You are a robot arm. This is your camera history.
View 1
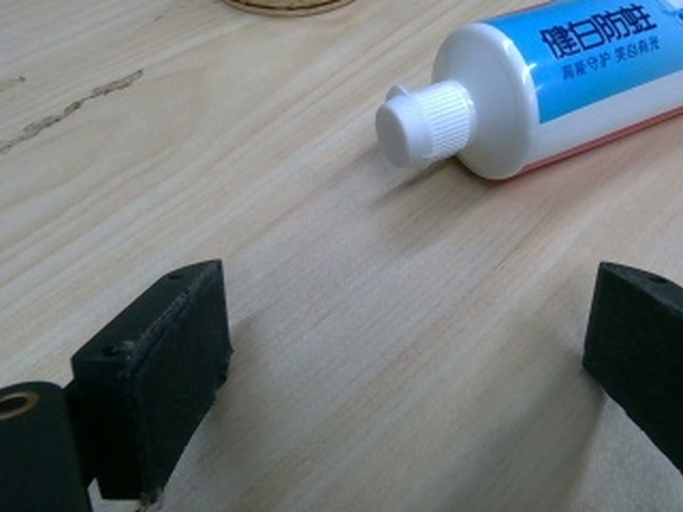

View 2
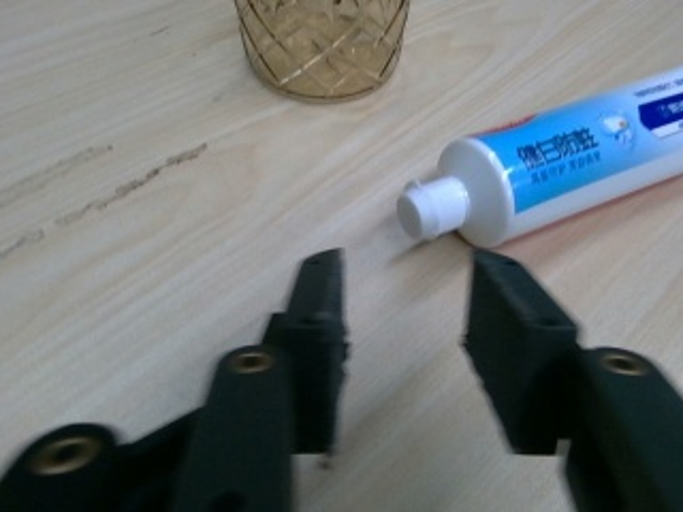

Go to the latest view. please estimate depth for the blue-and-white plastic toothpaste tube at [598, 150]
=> 14.9cm.
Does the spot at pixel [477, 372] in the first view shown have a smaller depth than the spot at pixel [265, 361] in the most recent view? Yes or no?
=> No.
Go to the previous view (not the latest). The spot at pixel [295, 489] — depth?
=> 9.1cm.
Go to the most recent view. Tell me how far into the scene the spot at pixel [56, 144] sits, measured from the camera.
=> 18.7cm.
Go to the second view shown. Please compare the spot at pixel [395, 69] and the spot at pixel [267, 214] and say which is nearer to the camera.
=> The spot at pixel [267, 214].
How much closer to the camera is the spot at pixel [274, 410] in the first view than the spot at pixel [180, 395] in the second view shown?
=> 3.8cm.
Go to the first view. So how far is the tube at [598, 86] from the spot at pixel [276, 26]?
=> 10.7cm.
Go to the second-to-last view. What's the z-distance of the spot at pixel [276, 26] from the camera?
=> 16.0cm.
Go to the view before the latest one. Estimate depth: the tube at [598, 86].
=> 10.3cm.
